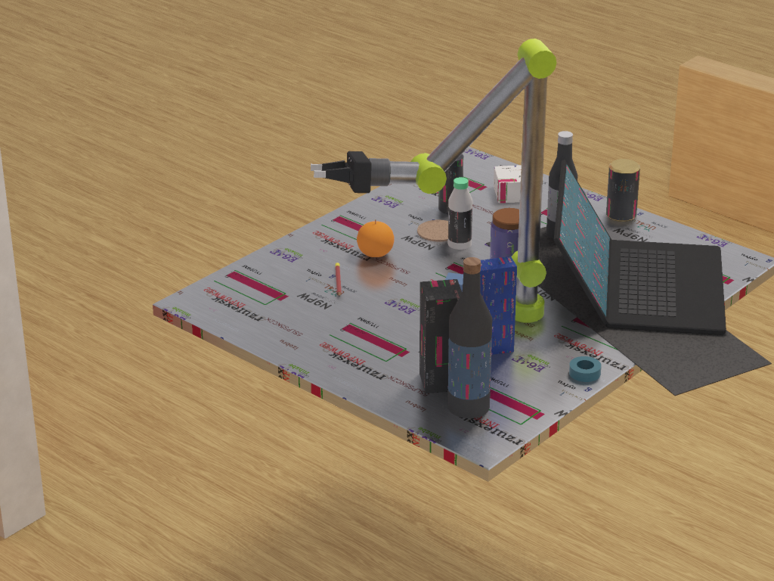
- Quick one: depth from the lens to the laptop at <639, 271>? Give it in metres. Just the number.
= 3.62
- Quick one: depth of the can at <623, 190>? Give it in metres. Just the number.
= 3.80
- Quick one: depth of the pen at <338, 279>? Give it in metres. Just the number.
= 3.61
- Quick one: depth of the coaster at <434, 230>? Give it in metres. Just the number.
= 3.80
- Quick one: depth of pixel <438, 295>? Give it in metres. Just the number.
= 3.18
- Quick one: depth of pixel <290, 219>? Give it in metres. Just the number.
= 5.85
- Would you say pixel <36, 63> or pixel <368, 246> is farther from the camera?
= pixel <36, 63>
